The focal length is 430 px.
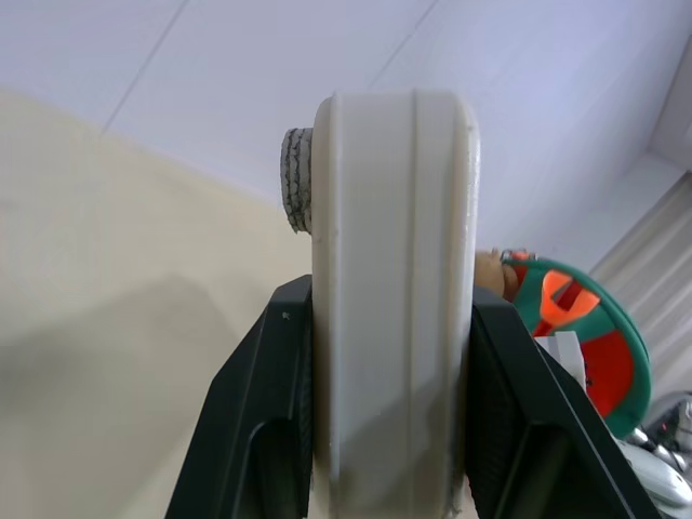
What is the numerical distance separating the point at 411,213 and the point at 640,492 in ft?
0.158

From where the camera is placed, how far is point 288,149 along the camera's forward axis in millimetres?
79

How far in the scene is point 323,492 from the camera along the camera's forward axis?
7.4 cm

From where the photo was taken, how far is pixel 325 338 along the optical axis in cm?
7.1

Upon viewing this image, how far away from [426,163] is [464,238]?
14mm

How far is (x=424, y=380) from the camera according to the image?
69 mm

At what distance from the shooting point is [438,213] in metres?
0.070

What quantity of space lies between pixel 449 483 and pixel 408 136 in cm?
5.9

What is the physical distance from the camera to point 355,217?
0.231 feet

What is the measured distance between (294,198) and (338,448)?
44 millimetres

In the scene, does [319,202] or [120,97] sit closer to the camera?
[319,202]

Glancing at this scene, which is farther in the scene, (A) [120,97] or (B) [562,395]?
(A) [120,97]

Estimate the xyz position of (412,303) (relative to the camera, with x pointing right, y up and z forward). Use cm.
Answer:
(1.1, -0.7, 6.9)

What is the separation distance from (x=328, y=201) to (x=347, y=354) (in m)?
0.025

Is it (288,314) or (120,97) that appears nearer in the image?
(288,314)

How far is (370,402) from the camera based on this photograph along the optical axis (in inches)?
2.75

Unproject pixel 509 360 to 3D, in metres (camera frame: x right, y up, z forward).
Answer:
(0.024, -0.015, 0.063)

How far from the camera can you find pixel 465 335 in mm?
71

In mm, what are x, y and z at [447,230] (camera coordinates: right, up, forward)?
(16, 5, 70)

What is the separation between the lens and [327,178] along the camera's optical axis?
71 millimetres
